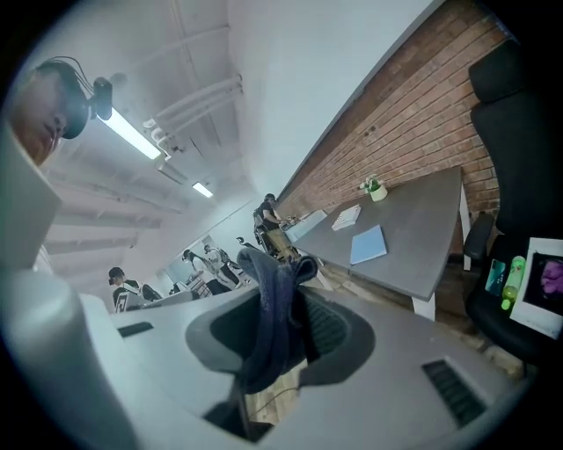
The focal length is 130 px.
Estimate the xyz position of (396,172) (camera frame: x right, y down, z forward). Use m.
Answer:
(0.834, -0.359, 0.750)

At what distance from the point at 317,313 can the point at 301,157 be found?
1584 millimetres

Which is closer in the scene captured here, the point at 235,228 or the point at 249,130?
the point at 249,130

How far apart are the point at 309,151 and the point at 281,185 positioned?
4.262ft

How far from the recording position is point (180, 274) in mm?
4284

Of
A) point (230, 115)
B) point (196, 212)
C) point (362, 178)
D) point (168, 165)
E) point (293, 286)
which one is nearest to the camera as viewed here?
point (293, 286)

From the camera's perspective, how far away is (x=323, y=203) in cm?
190.3

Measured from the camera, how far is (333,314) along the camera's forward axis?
6.1cm

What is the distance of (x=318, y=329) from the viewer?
71mm

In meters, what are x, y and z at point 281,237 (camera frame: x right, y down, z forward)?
(-0.002, 0.253, 2.119)

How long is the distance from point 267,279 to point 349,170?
134.7 centimetres

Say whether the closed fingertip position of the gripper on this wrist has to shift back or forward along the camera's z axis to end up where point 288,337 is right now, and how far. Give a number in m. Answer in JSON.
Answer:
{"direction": "back", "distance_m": 0.027}

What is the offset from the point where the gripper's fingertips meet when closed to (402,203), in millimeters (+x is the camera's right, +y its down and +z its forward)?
(658, -153, 456)

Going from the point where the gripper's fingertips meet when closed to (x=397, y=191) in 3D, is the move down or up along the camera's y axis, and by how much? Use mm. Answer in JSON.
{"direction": "up", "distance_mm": 264}

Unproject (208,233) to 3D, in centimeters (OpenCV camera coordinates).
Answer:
(-280.3, 43.4, 470.3)

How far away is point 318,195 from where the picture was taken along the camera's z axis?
190.9 cm

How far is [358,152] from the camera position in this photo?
934 millimetres

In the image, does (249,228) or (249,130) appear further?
(249,228)

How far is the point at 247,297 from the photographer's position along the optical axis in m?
0.08

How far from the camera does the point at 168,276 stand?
4.19 m

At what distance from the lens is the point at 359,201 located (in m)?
1.11

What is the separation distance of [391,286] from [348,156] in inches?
44.22

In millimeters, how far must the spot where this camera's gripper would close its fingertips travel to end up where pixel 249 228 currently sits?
5037

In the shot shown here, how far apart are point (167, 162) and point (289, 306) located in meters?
2.67

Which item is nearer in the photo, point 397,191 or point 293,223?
point 397,191

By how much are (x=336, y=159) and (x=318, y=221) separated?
3.224 ft

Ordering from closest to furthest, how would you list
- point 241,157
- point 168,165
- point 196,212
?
point 168,165, point 241,157, point 196,212
